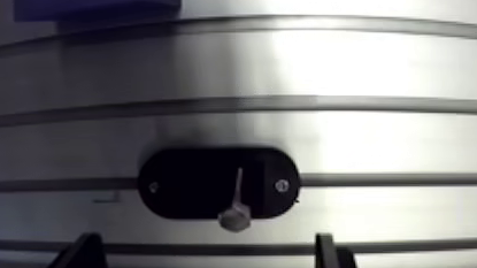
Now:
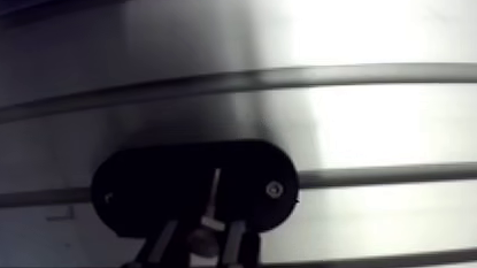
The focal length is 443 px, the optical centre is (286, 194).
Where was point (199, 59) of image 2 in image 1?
[232, 84]
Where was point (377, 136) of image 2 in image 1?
[362, 150]
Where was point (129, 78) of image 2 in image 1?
[175, 95]
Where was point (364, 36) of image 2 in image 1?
[358, 75]
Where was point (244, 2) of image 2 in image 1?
[269, 44]
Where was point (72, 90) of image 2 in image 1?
[128, 100]
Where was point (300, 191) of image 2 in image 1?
[301, 188]
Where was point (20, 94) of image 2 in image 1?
[80, 99]
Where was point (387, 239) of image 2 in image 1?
[367, 229]
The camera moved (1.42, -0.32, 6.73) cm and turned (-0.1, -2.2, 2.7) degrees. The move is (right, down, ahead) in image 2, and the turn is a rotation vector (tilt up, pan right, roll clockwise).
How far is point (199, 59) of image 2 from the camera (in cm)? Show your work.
In image 1: (232, 84)
Lens distortion: too large to triangulate
Estimated depth ≈ 19.2 cm
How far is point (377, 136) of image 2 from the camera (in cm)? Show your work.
In image 1: (362, 150)
Lens distortion: small
Without the rotation = (362, 150) rotated by (0.1, 2.2, -2.7) degrees = (377, 145)
Disparity in y = 145 − 136 = 9 px, too small to triangulate
Estimated depth ≈ 20.5 cm
